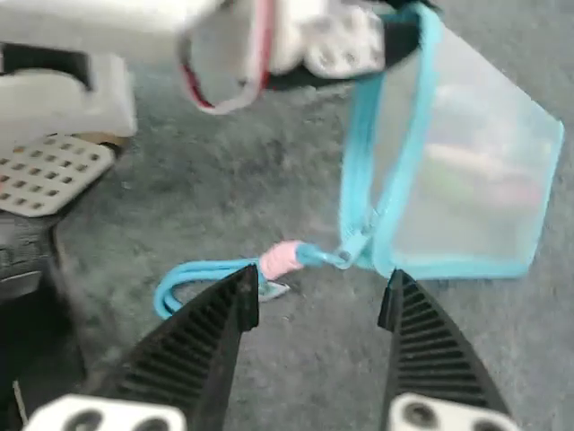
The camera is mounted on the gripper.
> What's the depth to the spot at pixel (537, 368)?
about 325 mm
> Give the depth of the spot at pixel (287, 215) relative to the camera.
about 283 mm
> Camera distance of the spot at pixel (197, 313)?
about 105 mm
> I'd like to know the distance between the spot at pixel (107, 245) and the spot at pixel (537, 368).
about 338 mm
> Checking: how far is the spot at pixel (107, 245) from my camera right now?
about 259 mm
> In this picture, how far from the camera is the spot at pixel (264, 307)?
about 279 mm
> What depth would a depth sensor at the camera report for the spot at pixel (330, 217)?
about 289 mm
